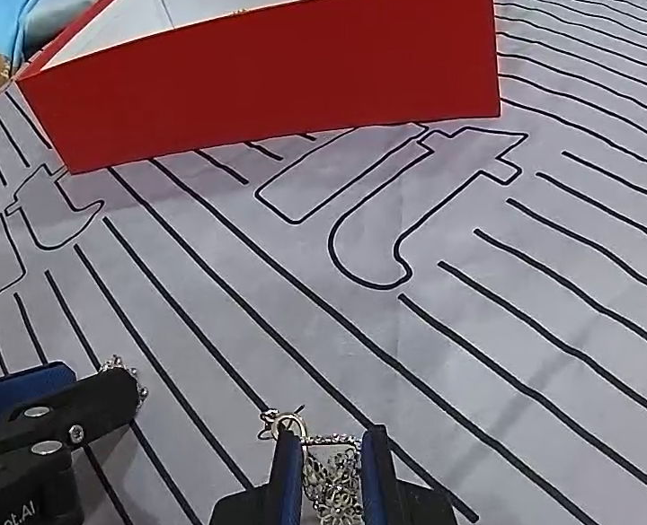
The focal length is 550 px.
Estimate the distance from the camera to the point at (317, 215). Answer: Approx. 21.3 cm
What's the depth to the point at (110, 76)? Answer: Approx. 23.5 cm
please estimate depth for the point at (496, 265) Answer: Approx. 17.6 cm
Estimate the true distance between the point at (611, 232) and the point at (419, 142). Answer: Approx. 9.0 cm
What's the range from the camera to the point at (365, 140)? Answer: Approx. 23.7 cm
